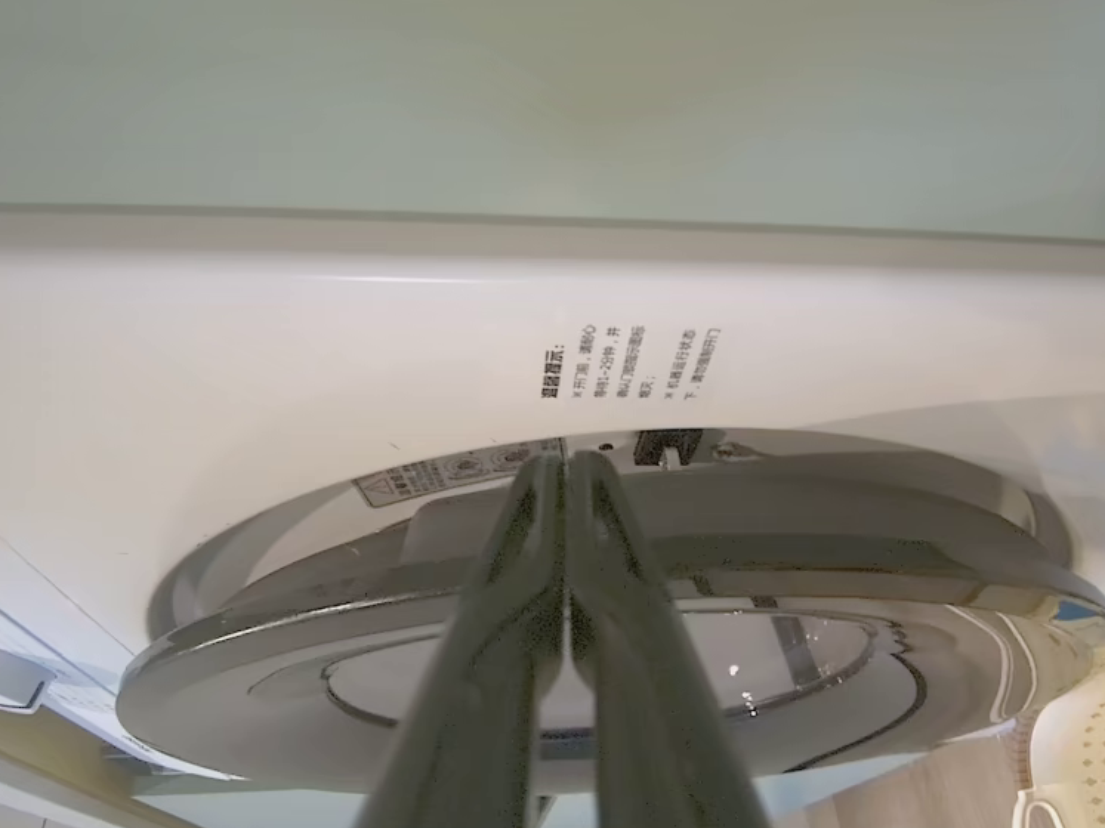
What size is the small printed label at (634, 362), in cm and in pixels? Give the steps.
Actual size ≈ 4.4 cm
Opposite edges: (542, 362), (713, 362)
Apparent size = 713 − 542 = 171 px
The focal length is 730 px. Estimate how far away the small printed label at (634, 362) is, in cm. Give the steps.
Depth = focal length × actual size ÷ apparent size = 730 × 4.4 ÷ 171 = 18.8 cm
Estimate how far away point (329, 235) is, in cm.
14.7
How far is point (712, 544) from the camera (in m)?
0.184
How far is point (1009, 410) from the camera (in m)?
0.211
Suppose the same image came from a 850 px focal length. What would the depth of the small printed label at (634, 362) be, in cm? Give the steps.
Depth = focal length × actual size ÷ apparent size = 850 × 4.4 ÷ 171 = 21.9 cm
